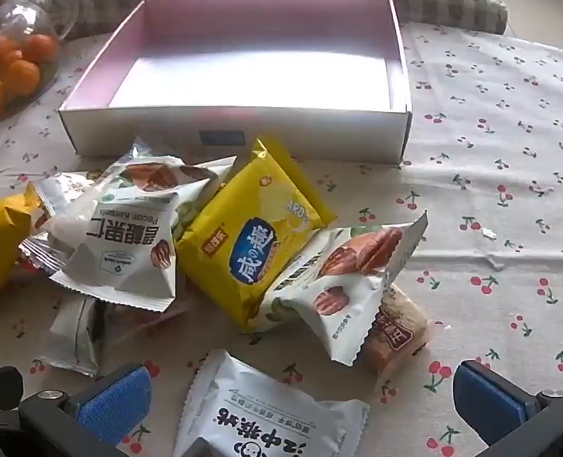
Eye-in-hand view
Input: farther from camera: pixel (549,145) than pixel (120,297)?
Output: yep
Input: farther from camera: pixel (292,109) than pixel (205,216)?
Output: yep
Input: farther from camera: pixel (120,190) than pixel (283,48)?
Output: nope
Input: From this vantage point, how far off is pixel (555,145)?
Output: 32.6 cm
